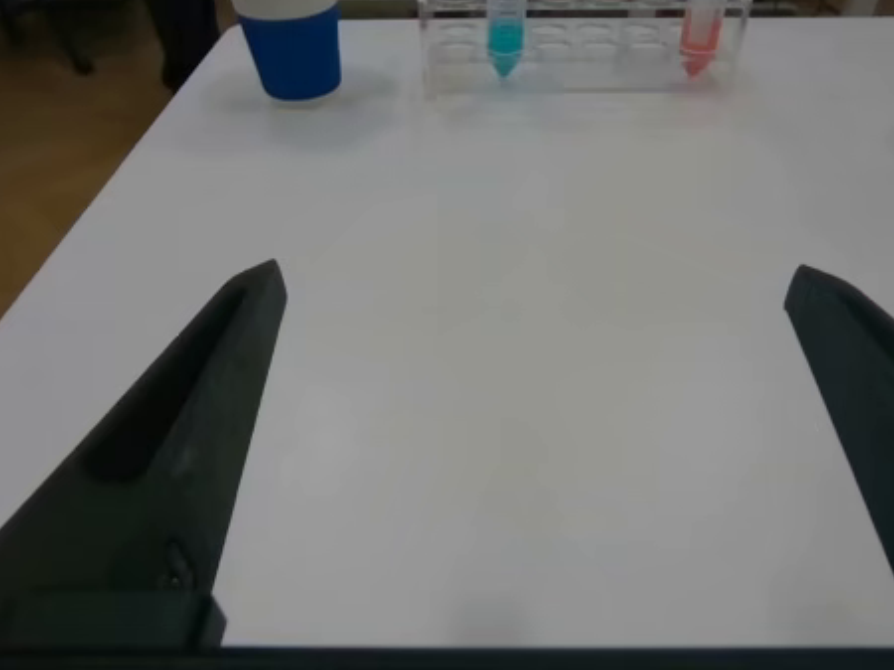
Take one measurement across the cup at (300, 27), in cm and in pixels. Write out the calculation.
Real span: about 6.3 cm
Opposite edges: (243, 30), (336, 26)
Span in pixels = sqrt((336 - 243)^2 + (30 - 26)^2) = 93 px
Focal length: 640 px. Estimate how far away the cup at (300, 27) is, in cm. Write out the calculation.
Depth = focal length * real span / span in pixels = 640 * 6.3 / 93 = 43.4 cm
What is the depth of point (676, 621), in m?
0.215
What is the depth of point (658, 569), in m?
0.228
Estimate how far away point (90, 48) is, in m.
2.405
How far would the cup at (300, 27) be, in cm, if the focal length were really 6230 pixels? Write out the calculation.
Depth = focal length * real span / span in pixels = 6230 * 6.3 / 93 = 422.0 cm
